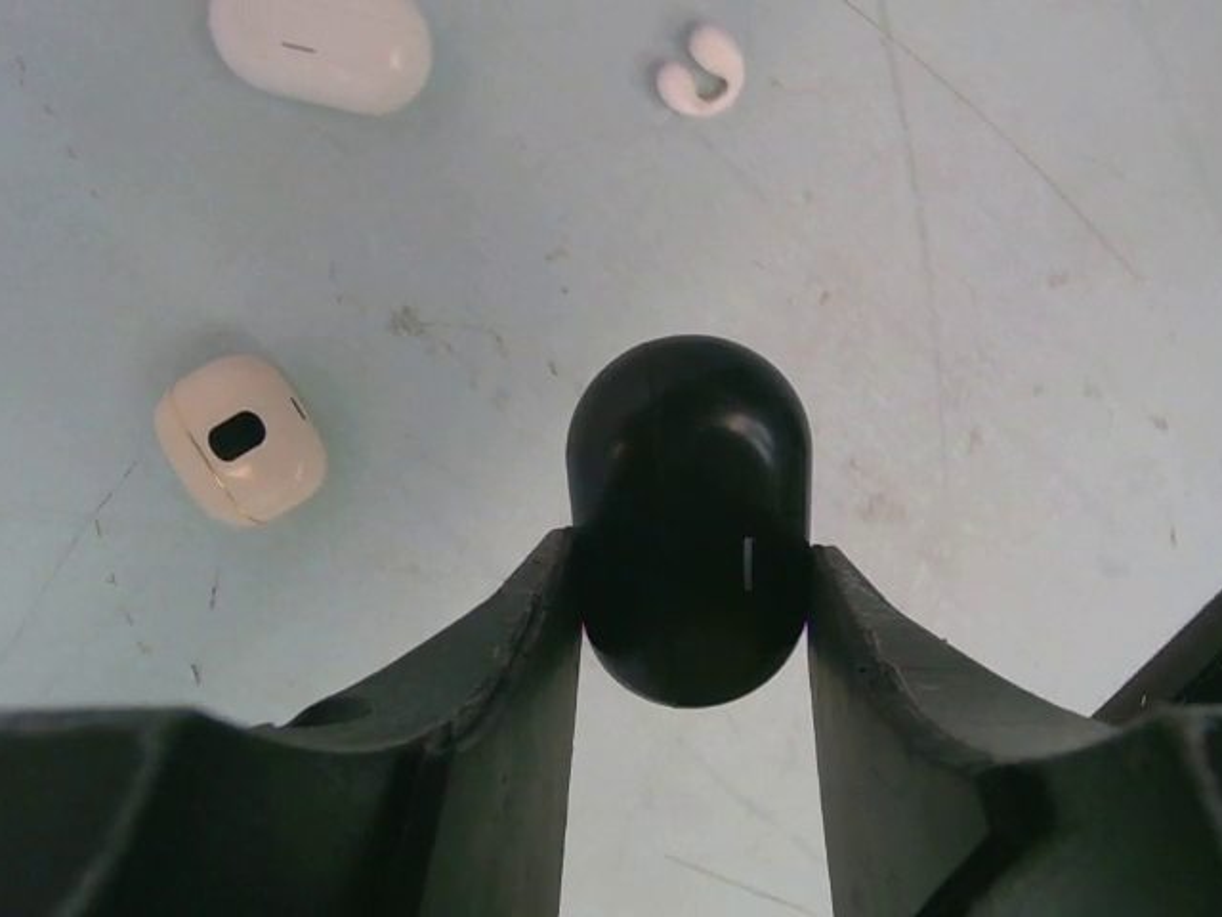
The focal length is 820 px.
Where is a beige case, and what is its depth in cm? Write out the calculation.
Position in the image: (241, 440)
Opposite edges: (199, 369), (282, 513)
Size in pixels = √((282 - 199)² + (513 - 369)²) = 166 px
Real size ≈ 5.3 cm
Depth = focal length · real size / size in pixels = 820 · 5.3 / 166 = 26.2 cm
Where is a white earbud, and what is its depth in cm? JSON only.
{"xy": [713, 48], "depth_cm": 24.8}
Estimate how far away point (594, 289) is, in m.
0.272
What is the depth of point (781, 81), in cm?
26.1
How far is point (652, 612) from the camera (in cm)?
13.1
